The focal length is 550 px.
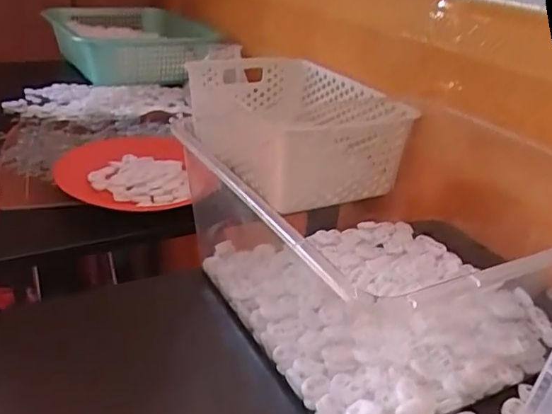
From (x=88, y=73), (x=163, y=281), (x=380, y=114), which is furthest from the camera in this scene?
(x=88, y=73)

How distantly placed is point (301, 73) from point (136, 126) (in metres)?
0.282

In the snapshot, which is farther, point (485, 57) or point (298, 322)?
point (485, 57)

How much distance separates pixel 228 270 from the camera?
510 mm

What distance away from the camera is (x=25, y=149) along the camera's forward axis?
73.2 centimetres

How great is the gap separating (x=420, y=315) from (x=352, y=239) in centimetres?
15.7

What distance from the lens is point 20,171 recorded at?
2.285 ft

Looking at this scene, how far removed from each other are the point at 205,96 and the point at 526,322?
1.929 feet

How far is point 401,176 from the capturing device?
2.358ft

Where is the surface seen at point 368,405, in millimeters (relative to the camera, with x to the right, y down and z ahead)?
(60, 130, 363)

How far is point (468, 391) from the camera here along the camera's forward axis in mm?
392

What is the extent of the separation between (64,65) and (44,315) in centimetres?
76.5

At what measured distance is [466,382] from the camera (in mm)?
396

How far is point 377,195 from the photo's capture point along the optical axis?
0.725m

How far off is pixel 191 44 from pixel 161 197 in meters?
0.513

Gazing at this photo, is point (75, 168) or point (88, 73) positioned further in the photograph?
point (88, 73)

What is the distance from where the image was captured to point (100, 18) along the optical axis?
130.2 cm

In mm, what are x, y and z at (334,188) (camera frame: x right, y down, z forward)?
(70, -22, 663)

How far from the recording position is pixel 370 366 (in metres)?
0.403

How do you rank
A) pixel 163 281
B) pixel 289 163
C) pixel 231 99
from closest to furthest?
1. pixel 163 281
2. pixel 289 163
3. pixel 231 99

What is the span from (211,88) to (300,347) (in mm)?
549

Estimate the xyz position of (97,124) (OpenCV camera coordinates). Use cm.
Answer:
(-27.9, -12.9, 86.5)
